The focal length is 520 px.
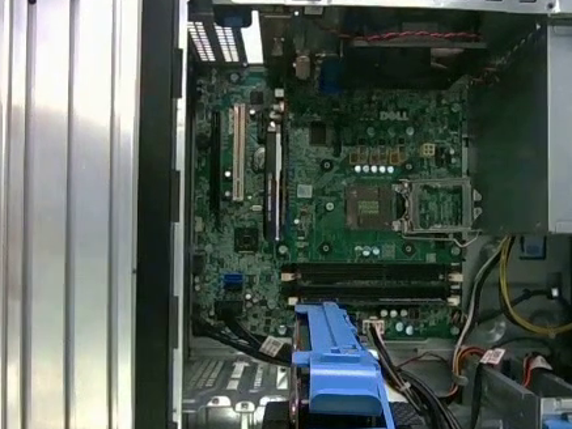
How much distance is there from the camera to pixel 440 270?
0.461m

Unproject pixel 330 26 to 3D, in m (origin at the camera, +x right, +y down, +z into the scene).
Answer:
(0.029, -0.123, 0.343)

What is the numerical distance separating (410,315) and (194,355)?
0.198 metres

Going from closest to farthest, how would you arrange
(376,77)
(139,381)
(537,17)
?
(139,381)
(537,17)
(376,77)

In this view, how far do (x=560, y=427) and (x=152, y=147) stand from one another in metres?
0.302

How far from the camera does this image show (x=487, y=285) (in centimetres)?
47.3

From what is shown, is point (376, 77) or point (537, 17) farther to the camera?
point (376, 77)

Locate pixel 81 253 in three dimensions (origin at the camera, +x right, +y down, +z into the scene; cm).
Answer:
(-18.9, 3.6, 48.6)

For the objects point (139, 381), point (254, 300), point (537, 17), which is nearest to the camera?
point (139, 381)

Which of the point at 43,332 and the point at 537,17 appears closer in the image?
the point at 537,17

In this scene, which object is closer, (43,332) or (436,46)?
(436,46)

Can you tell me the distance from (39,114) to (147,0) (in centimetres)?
23.1

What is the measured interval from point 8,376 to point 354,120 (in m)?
0.395

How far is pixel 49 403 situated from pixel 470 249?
415 mm

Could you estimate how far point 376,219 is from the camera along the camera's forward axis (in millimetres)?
467

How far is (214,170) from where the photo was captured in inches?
18.34

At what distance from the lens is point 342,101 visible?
0.476 metres

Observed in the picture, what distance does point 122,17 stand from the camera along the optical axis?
49.9 centimetres

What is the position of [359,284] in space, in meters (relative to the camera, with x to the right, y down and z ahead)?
(0.065, 0.062, 0.460)

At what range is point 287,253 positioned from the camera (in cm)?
46.8

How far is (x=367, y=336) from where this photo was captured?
44.7 cm

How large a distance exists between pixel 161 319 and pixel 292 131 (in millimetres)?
230

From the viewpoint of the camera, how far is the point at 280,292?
46.1 cm
